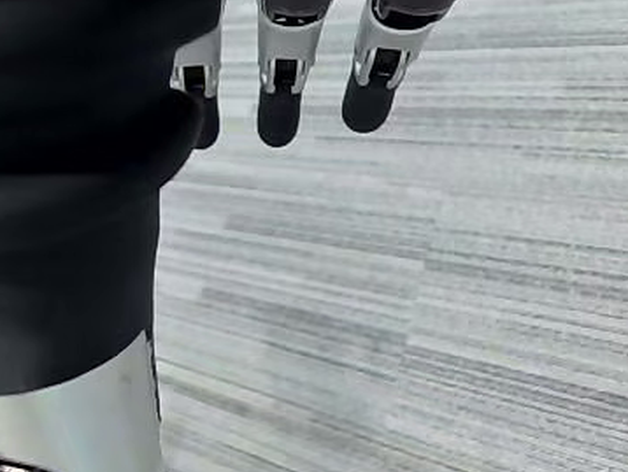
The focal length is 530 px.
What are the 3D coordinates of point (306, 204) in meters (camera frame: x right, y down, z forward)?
(-0.013, -0.046, 0.779)

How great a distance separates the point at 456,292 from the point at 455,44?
0.37 metres

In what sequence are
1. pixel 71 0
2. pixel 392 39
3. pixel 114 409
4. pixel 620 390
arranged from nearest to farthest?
pixel 71 0, pixel 114 409, pixel 392 39, pixel 620 390

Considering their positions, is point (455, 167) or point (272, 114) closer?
point (272, 114)

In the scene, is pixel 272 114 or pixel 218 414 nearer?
pixel 272 114

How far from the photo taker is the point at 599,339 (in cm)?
61.7

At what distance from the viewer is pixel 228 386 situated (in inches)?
27.58

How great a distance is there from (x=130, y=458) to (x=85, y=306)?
0.084 ft

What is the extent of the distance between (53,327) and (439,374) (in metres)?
0.62

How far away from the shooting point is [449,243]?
699 millimetres

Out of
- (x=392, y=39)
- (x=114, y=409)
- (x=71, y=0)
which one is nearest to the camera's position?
(x=71, y=0)

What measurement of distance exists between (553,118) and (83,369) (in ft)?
2.49

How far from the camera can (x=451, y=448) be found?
1.987ft

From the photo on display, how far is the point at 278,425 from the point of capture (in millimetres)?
662

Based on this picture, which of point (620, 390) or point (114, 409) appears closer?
point (114, 409)

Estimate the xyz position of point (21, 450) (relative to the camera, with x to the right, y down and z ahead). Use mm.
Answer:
(-36, 26, 60)

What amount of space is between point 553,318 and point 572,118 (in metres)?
0.26

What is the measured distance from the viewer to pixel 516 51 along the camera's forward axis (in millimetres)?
781

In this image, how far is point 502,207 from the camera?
70.0cm

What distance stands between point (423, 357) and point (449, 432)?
84 millimetres

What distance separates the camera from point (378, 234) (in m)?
0.73

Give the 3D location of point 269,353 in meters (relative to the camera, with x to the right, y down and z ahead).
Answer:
(-0.059, 0.155, 0.704)

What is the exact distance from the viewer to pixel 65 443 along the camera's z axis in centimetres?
6.3
